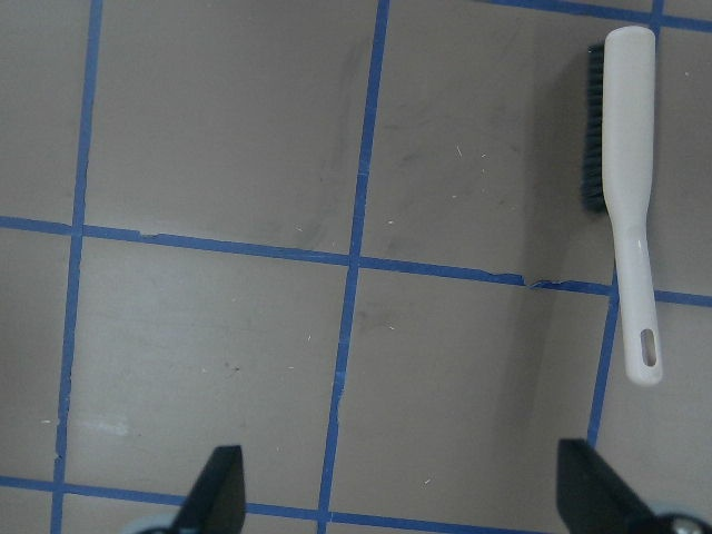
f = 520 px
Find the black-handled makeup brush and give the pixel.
I'd need a view that shows the black-handled makeup brush, and this one doesn't.
